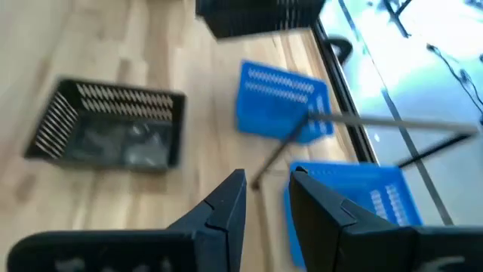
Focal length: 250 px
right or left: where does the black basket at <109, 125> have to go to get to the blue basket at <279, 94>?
right
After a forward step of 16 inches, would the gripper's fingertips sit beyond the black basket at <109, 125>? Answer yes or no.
Yes
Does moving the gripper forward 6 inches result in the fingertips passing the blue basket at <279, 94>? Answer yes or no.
No
